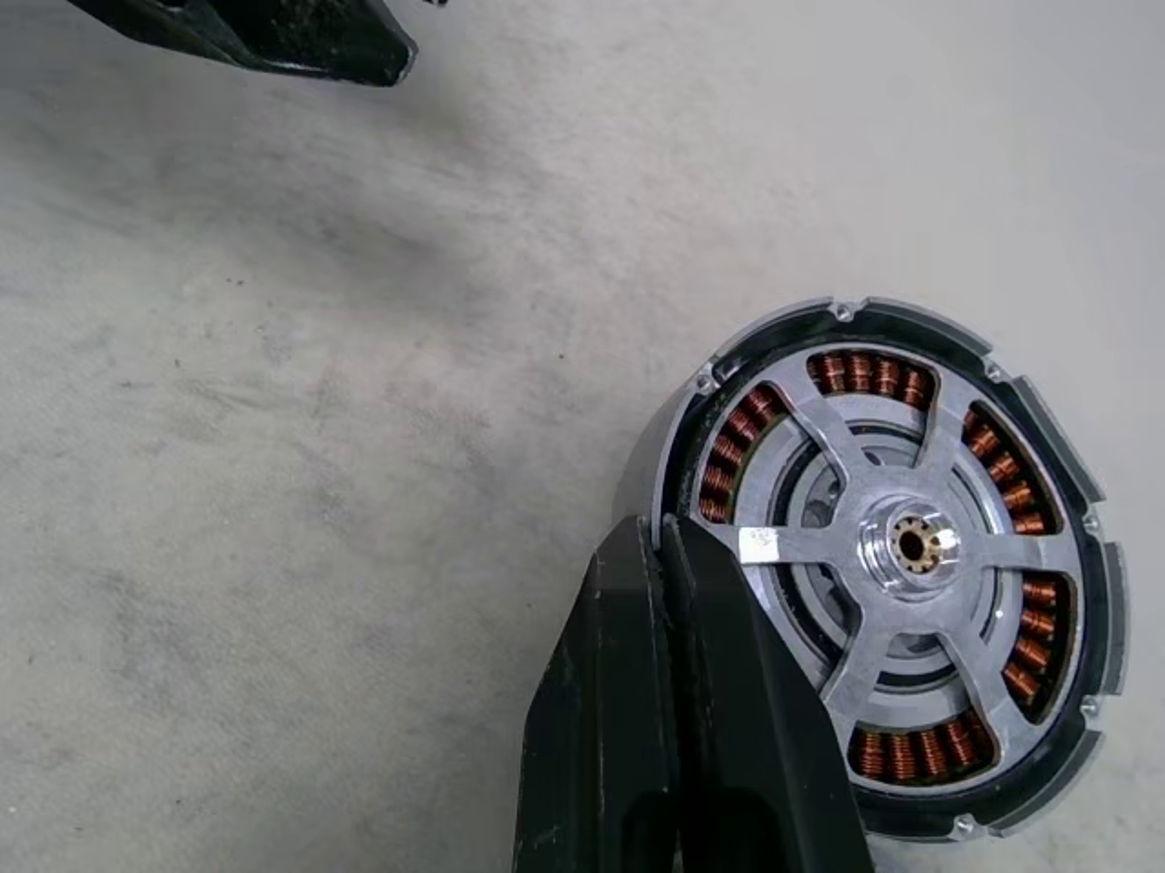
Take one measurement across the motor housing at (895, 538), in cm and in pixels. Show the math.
Physical span ≈ 7.6 cm
Endpoints: (733, 337), (1081, 769)
Span in pixels = √((1081 − 733)² + (769 − 337)²) = 555 px
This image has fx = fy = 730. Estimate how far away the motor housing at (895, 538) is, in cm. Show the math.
Depth = focal length × physical span / span in pixels = 730 × 7.6 / 555 = 10.0 cm
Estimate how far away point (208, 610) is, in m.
0.106
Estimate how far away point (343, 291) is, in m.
0.137
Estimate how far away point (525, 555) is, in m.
0.126
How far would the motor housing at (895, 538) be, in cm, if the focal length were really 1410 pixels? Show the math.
Depth = focal length × physical span / span in pixels = 1410 × 7.6 / 555 = 19.3 cm
